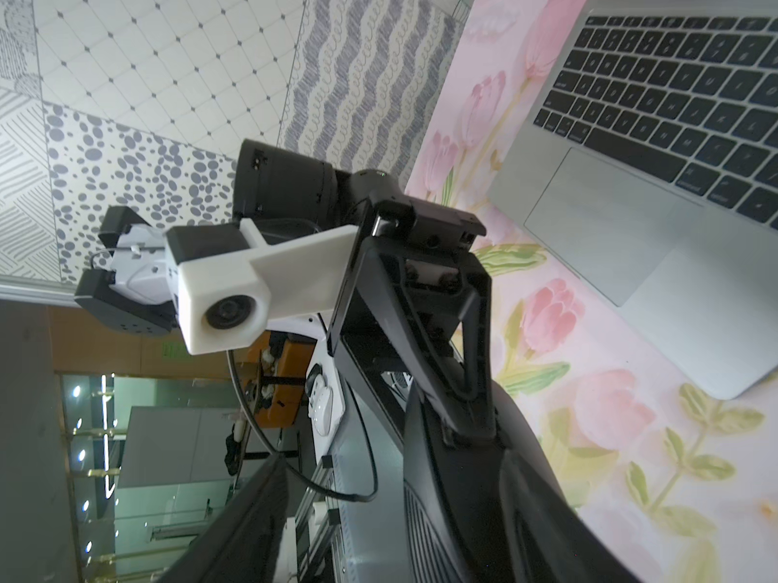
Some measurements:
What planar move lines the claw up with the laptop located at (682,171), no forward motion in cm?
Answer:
21.3 centimeters to the right, 5.0 centimeters up.
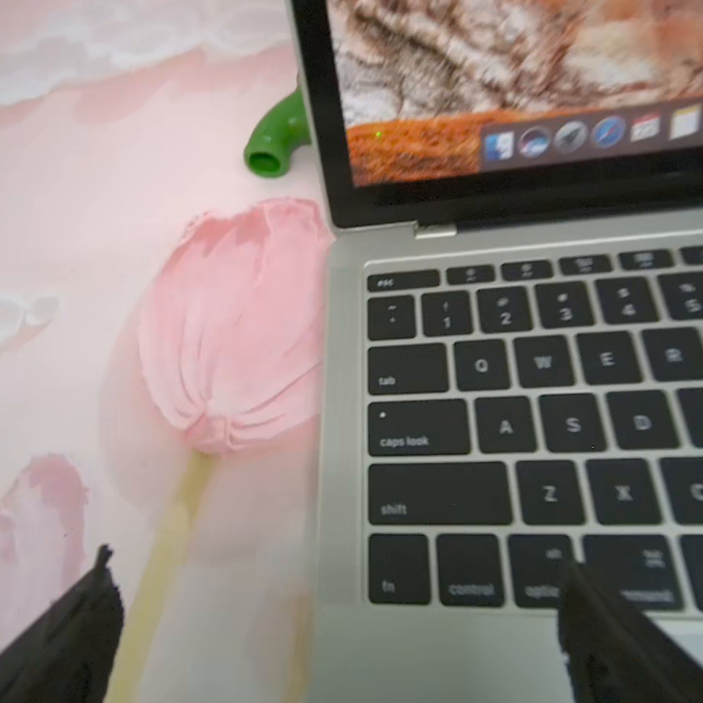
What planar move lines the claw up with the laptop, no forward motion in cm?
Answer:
11.0 centimeters to the right, 6.9 centimeters up.
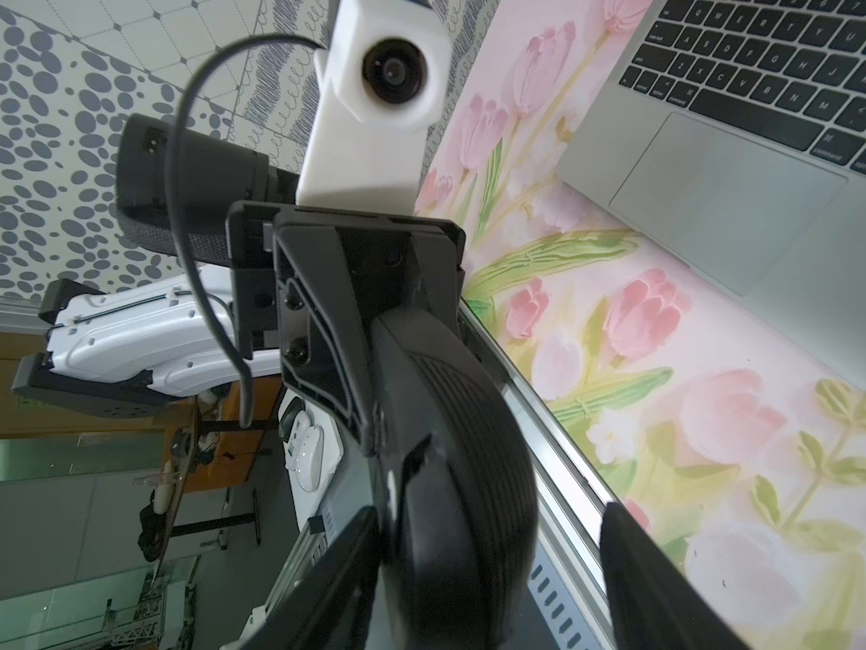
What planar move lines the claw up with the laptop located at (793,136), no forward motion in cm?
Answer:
20.2 centimeters to the right, 8.0 centimeters up.
